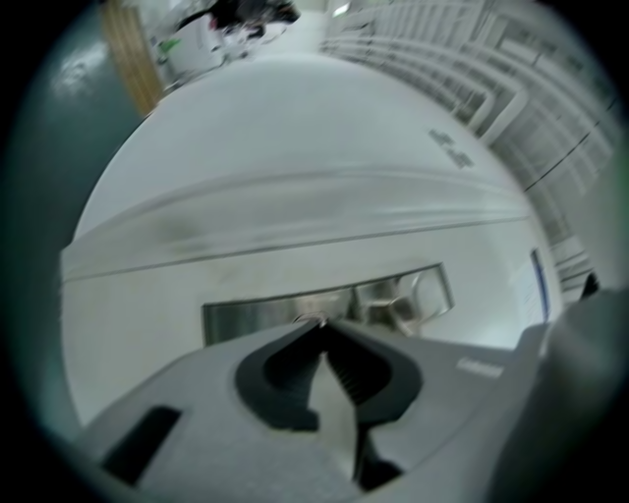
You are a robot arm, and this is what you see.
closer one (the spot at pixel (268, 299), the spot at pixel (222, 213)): spot at pixel (268, 299)
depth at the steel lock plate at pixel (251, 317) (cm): 13.1
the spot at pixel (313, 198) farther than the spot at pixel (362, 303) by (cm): 3.6
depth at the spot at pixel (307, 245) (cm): 16.3
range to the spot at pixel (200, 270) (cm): 14.3
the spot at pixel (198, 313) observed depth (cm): 12.7
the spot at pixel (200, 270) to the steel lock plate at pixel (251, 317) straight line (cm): 8.3
